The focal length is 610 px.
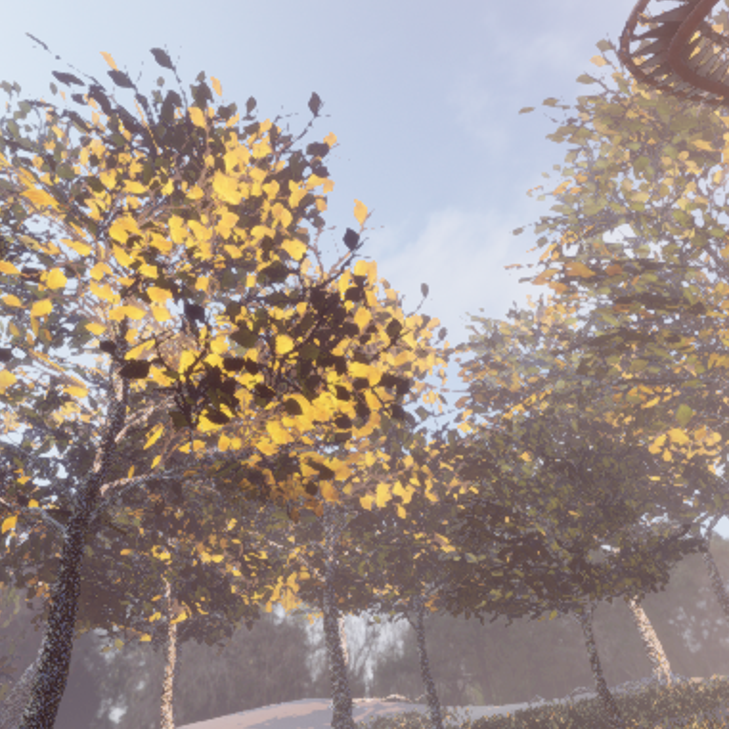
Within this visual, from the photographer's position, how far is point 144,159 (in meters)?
24.5

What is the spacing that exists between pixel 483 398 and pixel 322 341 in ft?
116

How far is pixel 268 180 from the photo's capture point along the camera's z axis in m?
30.3

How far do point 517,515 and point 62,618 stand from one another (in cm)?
2379

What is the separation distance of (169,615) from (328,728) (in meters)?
37.5

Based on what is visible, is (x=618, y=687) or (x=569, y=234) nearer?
(x=569, y=234)

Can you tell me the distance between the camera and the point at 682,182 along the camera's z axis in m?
30.4

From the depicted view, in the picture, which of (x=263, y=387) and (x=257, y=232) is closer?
(x=263, y=387)

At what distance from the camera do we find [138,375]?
20.1 meters

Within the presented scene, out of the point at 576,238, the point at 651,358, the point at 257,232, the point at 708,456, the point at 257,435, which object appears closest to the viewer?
the point at 257,435

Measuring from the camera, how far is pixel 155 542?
40.9m

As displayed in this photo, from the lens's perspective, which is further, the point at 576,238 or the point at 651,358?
the point at 576,238

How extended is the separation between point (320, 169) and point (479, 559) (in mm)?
25508

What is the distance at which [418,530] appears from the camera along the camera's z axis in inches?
1917

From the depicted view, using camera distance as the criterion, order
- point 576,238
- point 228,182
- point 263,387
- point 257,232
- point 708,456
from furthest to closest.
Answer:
point 708,456
point 576,238
point 257,232
point 228,182
point 263,387

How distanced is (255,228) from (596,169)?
25056 millimetres

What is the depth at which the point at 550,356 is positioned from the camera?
131ft

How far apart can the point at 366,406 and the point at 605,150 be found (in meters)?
28.5

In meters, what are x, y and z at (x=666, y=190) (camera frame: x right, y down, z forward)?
(20.68, -12.05, 41.49)

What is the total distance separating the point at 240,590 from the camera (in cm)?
4611

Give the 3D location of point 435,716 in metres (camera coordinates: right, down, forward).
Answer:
(5.00, 24.85, 45.31)

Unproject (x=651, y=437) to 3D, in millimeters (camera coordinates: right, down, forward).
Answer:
(22888, 5619, 49639)

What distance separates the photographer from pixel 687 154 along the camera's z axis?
128ft
